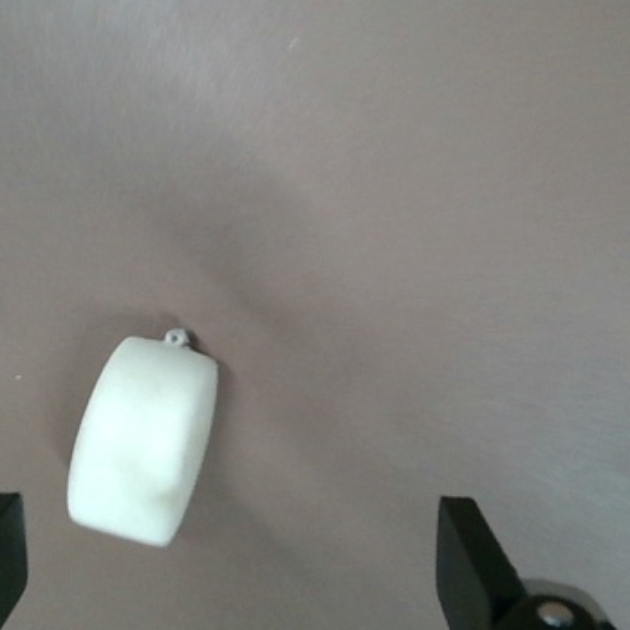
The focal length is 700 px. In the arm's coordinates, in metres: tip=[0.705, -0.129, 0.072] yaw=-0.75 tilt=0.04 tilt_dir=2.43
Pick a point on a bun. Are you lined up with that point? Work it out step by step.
Bun: at (145, 437)
Where the gripper would land: (253, 431)
Offset right in the image ≈ -0.028 m
Offset up in the image ≈ 0.012 m
Image right, in the arm's axes = (cos(yaw), sin(yaw)) = (cos(-0.75), sin(-0.75)) = (0.732, -0.682)
Image up, in the arm's axes = (-sin(yaw), cos(yaw)) = (0.682, 0.732)
Move = offset right × image right + offset up × image up = -0.028 × (0.732, -0.682) + 0.012 × (0.682, 0.732) = (-0.012, 0.028) m
Goal = tip + move = (0.705, -0.129) + (-0.012, 0.028) = (0.693, -0.101) m
Length of the move = √((-0.012)² + 0.028²) = 0.030 m
Lined up (within 0.02 m)? 0.030 ≥ 0.02, so no
